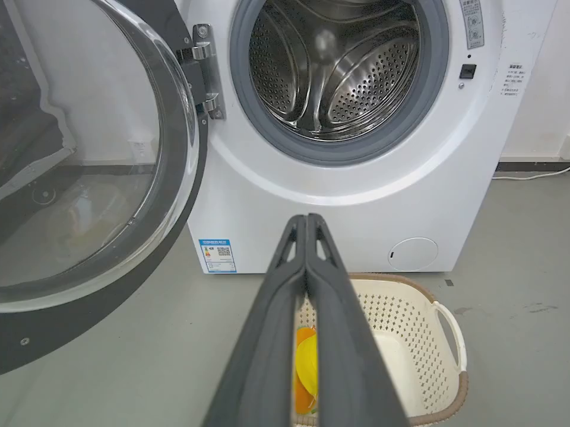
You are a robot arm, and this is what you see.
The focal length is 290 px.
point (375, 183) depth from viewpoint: 55.3 cm
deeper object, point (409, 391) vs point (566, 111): point (566, 111)
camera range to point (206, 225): 62.9 cm
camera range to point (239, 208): 59.4 cm
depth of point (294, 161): 54.3 cm
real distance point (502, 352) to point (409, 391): 22.6 cm
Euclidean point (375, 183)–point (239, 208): 27.5 cm
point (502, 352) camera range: 53.9 cm
